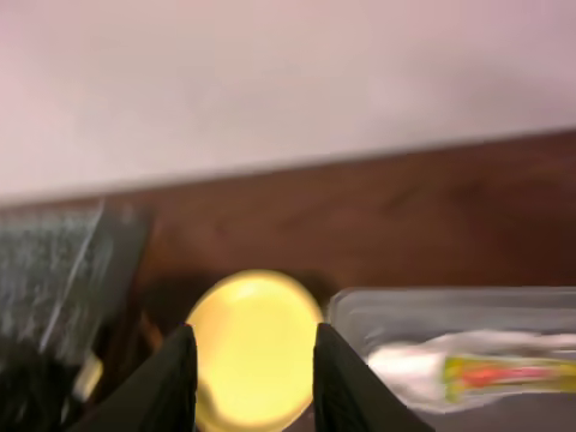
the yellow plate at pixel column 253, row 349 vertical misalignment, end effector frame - down: 27cm
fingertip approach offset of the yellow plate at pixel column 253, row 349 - 29cm
